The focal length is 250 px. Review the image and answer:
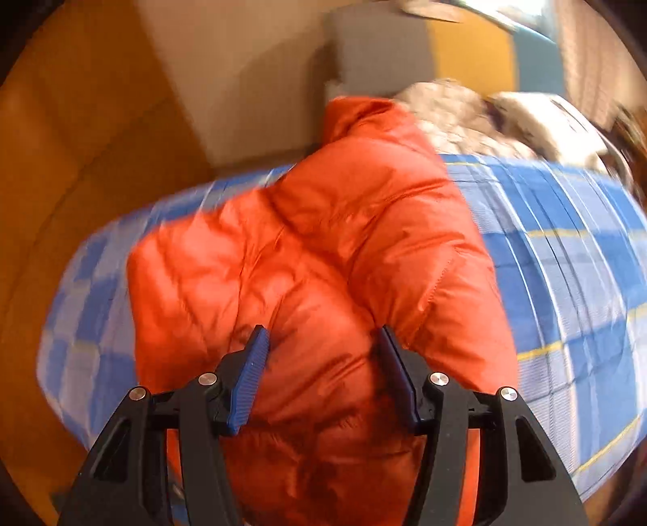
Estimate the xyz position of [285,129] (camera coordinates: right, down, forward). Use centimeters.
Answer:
(-22.1, -79.1, 123.5)

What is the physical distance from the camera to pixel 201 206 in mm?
416

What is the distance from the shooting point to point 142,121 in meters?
0.812

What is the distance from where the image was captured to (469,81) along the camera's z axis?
65.0 cm

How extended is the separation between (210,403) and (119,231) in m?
0.660

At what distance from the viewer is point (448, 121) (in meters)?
0.640

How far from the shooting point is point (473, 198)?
12.15 inches

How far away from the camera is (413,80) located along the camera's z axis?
27.61 inches

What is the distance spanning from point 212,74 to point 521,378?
1.601 m

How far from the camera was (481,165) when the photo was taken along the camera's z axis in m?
0.352

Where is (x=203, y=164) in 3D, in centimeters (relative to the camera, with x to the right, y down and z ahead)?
(-77.4, -66.7, 134.7)

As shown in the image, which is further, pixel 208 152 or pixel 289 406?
pixel 208 152

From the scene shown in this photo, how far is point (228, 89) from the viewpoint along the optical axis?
3.333 feet

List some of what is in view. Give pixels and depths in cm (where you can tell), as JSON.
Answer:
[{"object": "pillow", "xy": [538, 117]}, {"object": "bed", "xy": [566, 243]}, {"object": "jacket", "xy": [323, 251]}, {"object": "beige quilt", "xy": [445, 109], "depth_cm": 62.5}]

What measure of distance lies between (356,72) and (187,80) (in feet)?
3.202

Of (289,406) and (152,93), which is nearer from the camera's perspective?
(289,406)

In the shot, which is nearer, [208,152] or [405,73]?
[405,73]

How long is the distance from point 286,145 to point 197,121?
59.1 centimetres
